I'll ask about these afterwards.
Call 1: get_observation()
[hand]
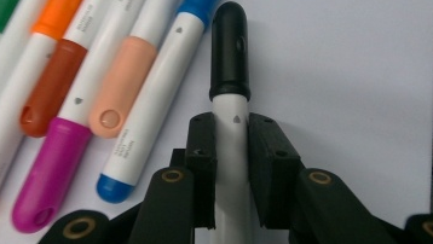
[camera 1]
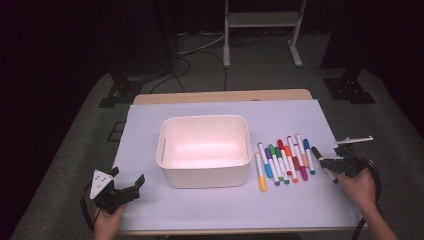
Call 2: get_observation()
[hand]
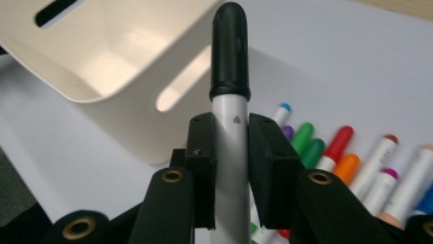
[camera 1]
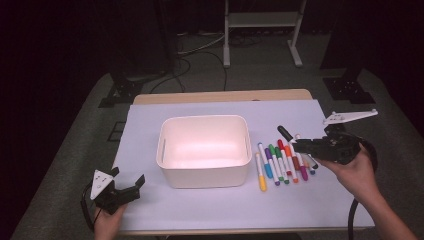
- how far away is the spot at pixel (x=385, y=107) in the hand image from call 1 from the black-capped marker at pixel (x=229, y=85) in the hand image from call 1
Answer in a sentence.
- My estimate is 7.8 cm.
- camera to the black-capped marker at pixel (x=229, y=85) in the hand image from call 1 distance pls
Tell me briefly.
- Close to 9.4 cm.
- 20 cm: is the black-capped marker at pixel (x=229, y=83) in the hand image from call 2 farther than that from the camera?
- nope
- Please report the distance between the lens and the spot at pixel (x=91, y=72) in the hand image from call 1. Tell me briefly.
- Close to 12.1 cm.
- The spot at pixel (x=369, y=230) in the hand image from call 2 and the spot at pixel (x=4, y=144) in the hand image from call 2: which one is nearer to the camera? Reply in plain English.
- The spot at pixel (x=369, y=230) in the hand image from call 2.
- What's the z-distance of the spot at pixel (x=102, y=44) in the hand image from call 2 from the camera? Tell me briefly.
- 41.3 cm or so.
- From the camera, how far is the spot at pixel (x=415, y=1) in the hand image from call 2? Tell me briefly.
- Roughly 39.3 cm.
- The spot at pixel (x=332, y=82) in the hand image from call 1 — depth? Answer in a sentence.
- It's about 12.7 cm away.
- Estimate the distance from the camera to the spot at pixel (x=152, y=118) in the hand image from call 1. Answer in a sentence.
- The spot at pixel (x=152, y=118) in the hand image from call 1 sits about 11.6 cm away.
